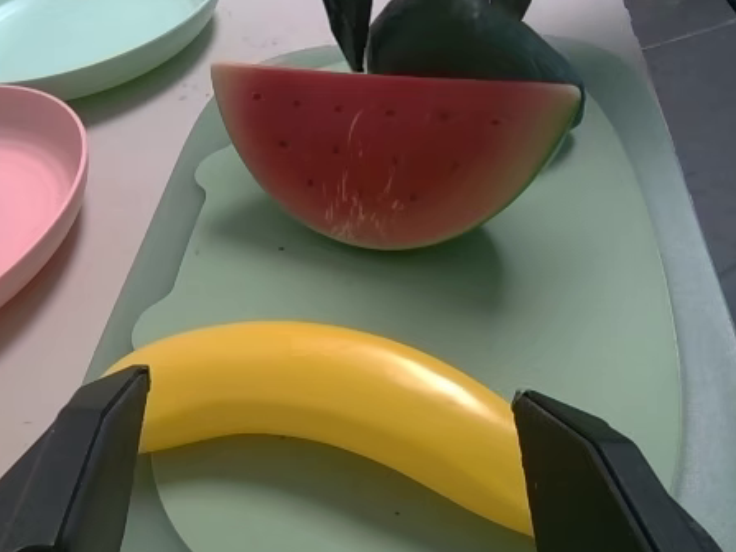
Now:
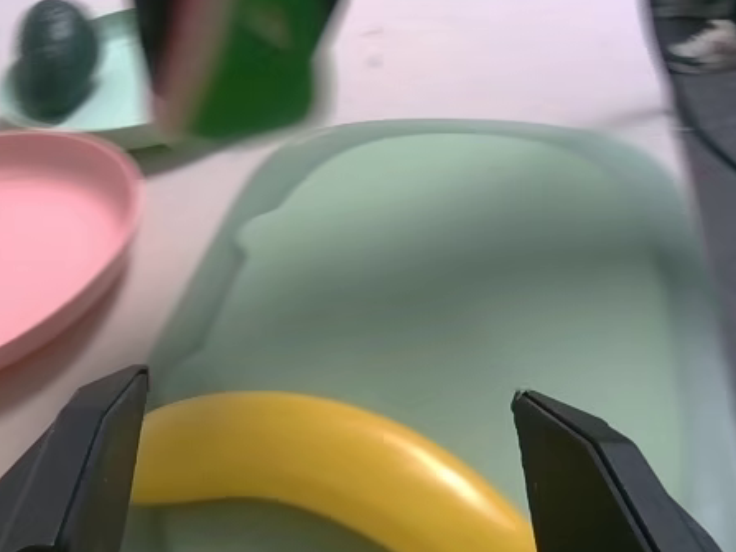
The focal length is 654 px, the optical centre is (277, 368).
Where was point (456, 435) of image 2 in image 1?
[443, 350]
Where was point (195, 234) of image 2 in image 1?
[150, 178]
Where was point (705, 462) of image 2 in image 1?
[695, 348]
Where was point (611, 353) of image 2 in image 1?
[591, 253]
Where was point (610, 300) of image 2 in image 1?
[584, 201]
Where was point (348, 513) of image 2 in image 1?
[342, 434]
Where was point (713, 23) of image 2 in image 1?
out of view
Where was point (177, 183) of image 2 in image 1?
[125, 129]
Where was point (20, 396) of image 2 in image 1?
out of view
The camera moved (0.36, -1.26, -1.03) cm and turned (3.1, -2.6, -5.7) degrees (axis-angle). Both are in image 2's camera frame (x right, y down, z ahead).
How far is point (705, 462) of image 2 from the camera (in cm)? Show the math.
Same point in image 1: (695, 348)
Lens distortion: small
Corrected for the turn = (695, 348) rotated by (-3.1, 2.6, 5.7) degrees = (737, 428)
Shift in y = 428 - 462 = -34 px
Pixels from centre = 428 - 368 = 60 px
Depth = (focal length * move down - pixels from centre * move ahead) / shift = (654 * (-1.26) - 60 * (-1.03)) / (-34) = (-824.04 - (-61.8)) / (-34) = -762.24 / (-34) = 22.4 cm
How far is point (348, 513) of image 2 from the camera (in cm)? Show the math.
Same point in image 1: (342, 434)
Lens distortion: small
Corrected for the turn = (342, 434) rotated by (-3.1, 2.6, 5.7) degrees = (364, 478)
Shift in y = 478 - 513 = -35 px
Pixels from centre = 478 - 368 = 110 px
Depth = (focal length * move down - pixels from centre * move ahead) / shift = (654 * (-1.26) - 110 * (-1.03)) / (-35) = (-824.04 - (-113.3)) / (-35) = -710.74 / (-35) = 20.3 cm
